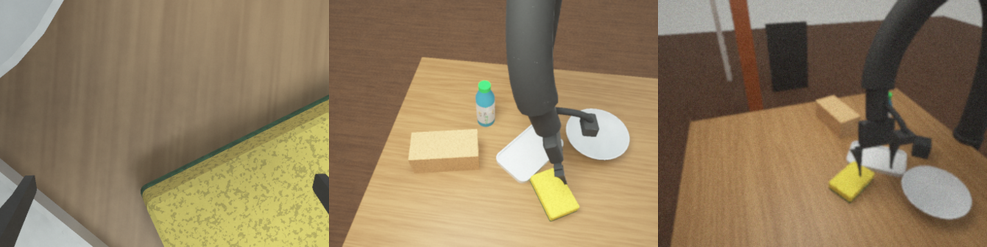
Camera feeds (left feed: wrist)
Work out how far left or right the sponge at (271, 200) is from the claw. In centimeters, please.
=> Approximately 4.0 centimeters right.
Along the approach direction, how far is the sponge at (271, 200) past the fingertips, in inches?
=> About 0.6 inches.
